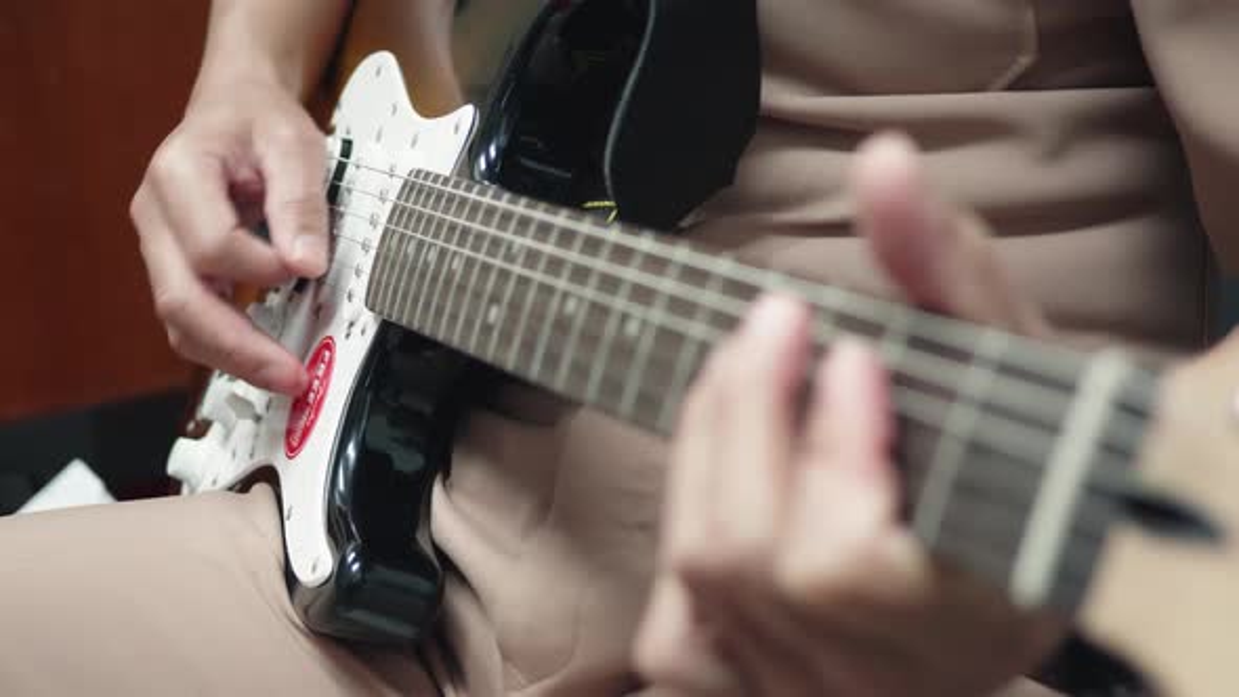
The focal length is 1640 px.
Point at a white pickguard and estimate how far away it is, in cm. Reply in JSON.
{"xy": [324, 313], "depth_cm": 63.0}
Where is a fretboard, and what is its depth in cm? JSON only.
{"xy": [677, 299], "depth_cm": 41.5}
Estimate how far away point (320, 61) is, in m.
0.753
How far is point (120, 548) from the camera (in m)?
0.600
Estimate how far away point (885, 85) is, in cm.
53.7
